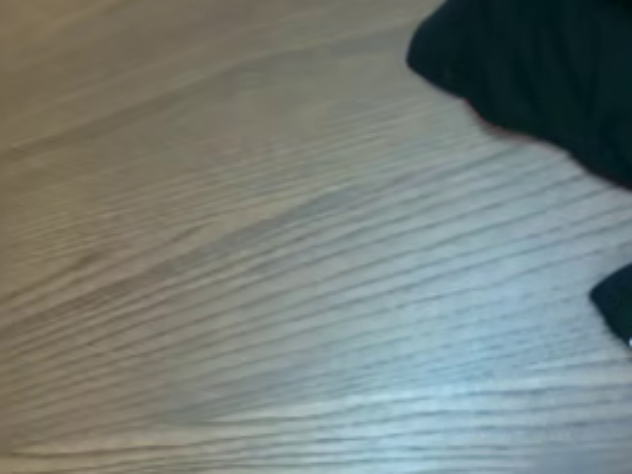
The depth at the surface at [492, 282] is four hundred forty-one millimetres.
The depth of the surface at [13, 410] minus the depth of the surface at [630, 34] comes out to sixty-four millimetres.
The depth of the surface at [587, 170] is four hundred forty-three millimetres.
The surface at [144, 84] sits five hundred twenty millimetres from the camera.
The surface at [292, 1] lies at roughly five hundred nine millimetres from the camera.
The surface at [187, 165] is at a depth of four hundred ninety-nine millimetres.
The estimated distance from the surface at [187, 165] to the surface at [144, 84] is seventy millimetres.
